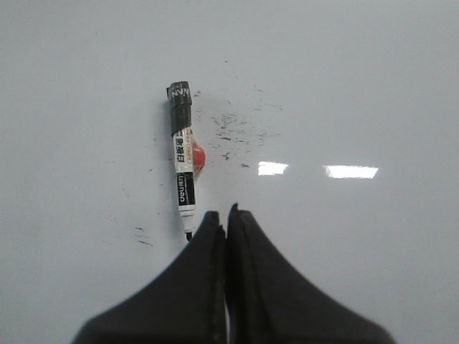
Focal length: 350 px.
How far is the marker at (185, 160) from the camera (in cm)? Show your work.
True size: about 1.6 cm
Edges: (174, 161), (193, 160)
Apparent size = sqrt((193 - 174)^2 + (161 - 160)^2) = 19 px
Distance from the camera = focal length * true size / apparent size = 350 * 1.6 / 19 = 29.5 cm
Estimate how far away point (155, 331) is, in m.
0.053
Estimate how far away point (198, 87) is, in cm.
33.3
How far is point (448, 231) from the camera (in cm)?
31.1
